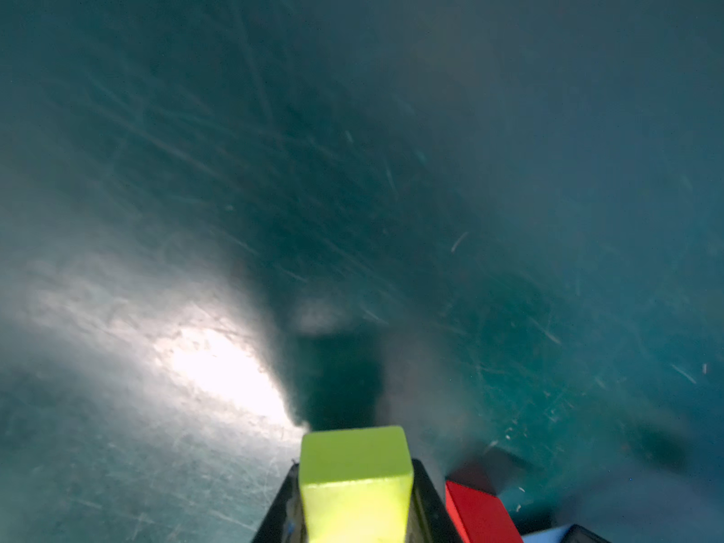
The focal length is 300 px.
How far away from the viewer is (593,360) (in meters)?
0.116

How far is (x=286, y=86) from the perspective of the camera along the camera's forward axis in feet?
0.207

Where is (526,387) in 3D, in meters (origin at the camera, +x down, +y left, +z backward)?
(0.041, -0.063, -0.116)

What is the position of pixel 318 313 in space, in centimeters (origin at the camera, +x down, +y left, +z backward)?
(1.1, 1.2, -8.6)

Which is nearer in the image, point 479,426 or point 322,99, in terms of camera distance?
point 322,99

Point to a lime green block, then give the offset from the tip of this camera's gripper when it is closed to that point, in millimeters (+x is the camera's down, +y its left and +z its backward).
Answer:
[354,484], offset (-3, 0, 18)

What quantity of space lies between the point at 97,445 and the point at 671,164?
0.607 ft

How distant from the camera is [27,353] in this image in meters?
0.075

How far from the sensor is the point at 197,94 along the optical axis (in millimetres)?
61

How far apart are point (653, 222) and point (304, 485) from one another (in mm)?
123

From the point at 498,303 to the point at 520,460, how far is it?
3.39 inches

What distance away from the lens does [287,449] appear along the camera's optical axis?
0.348ft

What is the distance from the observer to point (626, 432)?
0.142 m

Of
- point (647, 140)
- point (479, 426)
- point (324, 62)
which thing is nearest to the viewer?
point (324, 62)

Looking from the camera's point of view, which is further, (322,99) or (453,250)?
(453,250)

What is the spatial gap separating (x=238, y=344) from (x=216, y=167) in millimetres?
45

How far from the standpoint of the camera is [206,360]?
86 mm

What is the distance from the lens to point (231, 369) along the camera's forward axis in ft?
0.290
